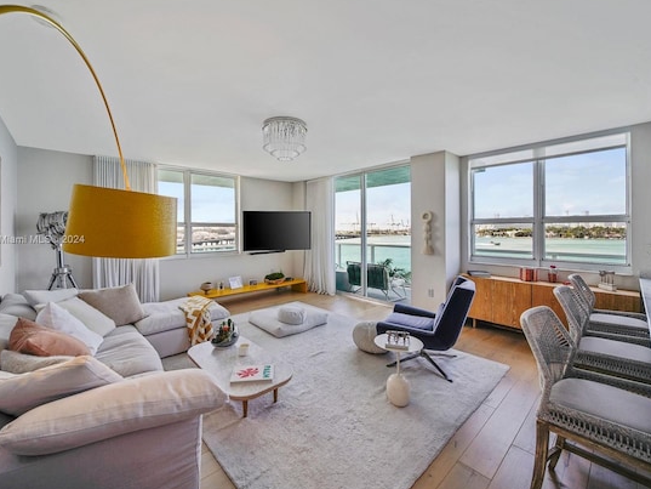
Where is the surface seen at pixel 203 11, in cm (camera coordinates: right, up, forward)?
(-62, 118, 142)

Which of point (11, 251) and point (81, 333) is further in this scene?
point (11, 251)

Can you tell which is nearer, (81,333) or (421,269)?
(81,333)

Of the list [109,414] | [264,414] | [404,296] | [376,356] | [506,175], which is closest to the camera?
[109,414]

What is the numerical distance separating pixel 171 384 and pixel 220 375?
908 mm

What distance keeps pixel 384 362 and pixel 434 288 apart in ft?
5.67

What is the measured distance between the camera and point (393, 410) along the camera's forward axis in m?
2.17

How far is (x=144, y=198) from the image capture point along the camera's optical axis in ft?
3.50

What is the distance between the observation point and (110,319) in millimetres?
2782

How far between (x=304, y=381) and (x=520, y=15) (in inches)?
113

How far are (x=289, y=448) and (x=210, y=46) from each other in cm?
249

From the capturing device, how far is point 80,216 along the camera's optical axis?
102cm

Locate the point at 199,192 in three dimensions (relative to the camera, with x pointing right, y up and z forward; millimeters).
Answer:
(-2308, 953, 5156)

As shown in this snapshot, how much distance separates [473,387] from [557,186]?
284cm

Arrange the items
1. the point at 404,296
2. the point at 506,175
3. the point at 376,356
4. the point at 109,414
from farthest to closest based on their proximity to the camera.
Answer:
the point at 404,296 > the point at 506,175 > the point at 376,356 > the point at 109,414

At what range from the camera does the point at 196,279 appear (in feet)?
16.8

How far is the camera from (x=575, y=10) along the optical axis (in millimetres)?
1473

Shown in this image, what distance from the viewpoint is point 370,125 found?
304cm

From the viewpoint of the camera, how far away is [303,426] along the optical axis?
1984 millimetres

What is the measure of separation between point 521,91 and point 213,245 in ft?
16.2

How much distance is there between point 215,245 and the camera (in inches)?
212

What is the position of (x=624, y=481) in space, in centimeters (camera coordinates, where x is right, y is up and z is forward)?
(162, -128, 162)

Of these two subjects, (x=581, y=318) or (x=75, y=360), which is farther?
(x=581, y=318)
